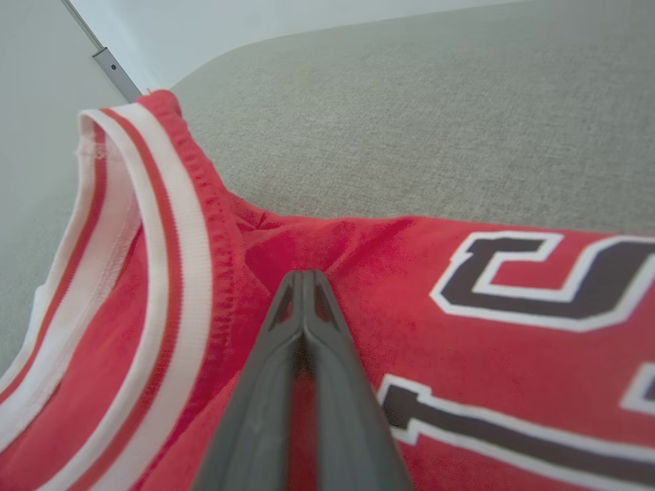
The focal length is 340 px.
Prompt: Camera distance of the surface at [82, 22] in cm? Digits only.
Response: 82.5

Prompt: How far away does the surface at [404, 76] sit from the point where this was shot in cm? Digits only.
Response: 20.6

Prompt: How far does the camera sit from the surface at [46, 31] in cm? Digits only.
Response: 77.2

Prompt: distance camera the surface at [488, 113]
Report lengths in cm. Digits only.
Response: 15.0

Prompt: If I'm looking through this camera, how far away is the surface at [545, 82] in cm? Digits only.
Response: 14.9

